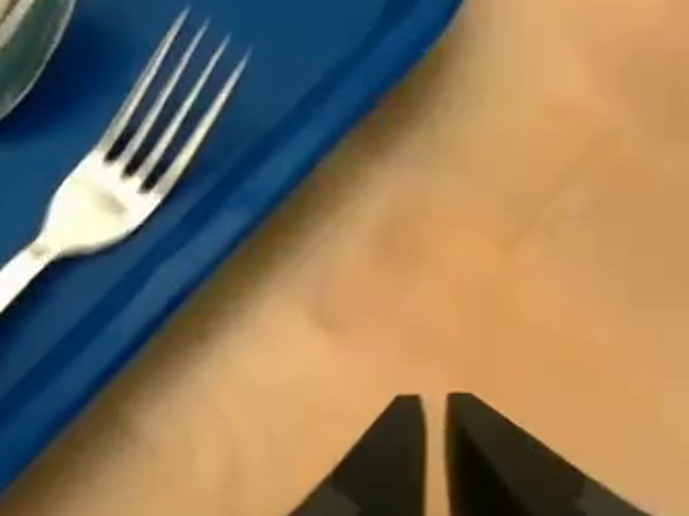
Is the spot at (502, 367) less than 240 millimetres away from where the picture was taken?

Yes.

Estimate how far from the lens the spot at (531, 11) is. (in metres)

Roughly 0.206 metres.

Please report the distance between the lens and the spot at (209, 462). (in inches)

Roughly 6.3 inches.

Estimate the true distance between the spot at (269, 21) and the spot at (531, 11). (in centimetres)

Roughly 7.8 centimetres.

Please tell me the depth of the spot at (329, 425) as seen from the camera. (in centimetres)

Roughly 16.5 centimetres.

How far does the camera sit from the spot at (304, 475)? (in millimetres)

Roughly 161 millimetres.

